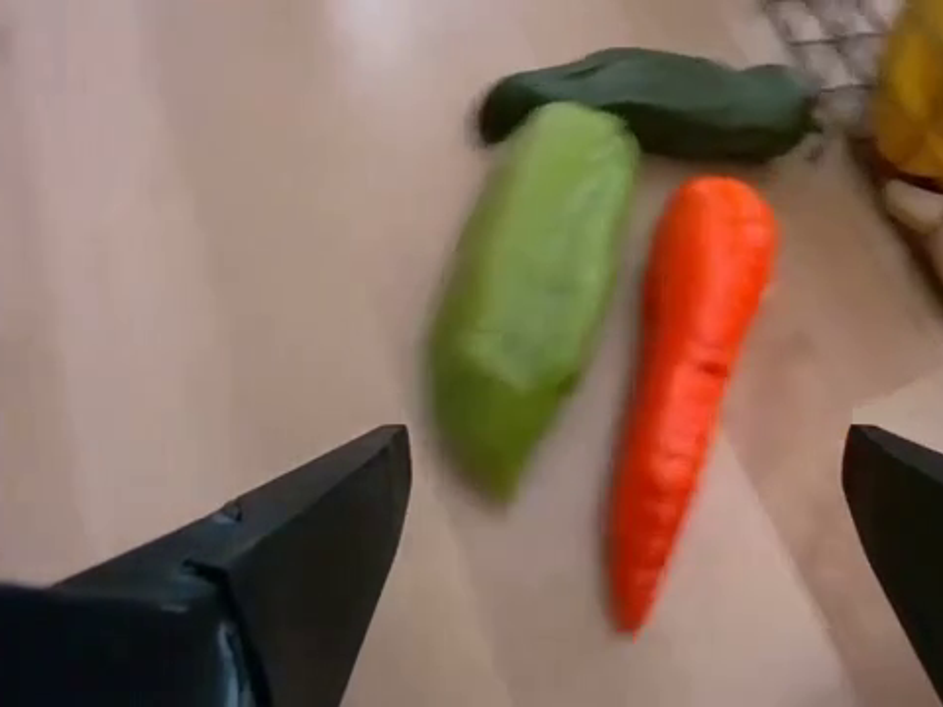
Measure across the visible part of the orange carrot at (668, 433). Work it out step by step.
Real span ≈ 14.8 cm
Opposite edges: (619, 631), (732, 178)
Span in the image = √((732 − 619)² + (631 − 178)²) = 467 px
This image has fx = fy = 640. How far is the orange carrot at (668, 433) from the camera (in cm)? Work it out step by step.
Depth = focal length × real span / span in the image = 640 × 14.8 / 467 = 20.3 cm
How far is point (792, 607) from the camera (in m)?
0.195
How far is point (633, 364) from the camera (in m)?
0.221
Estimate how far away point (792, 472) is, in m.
0.213
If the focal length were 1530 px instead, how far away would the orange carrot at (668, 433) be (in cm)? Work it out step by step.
Depth = focal length × real span / span in the image = 1530 × 14.8 / 467 = 48.5 cm
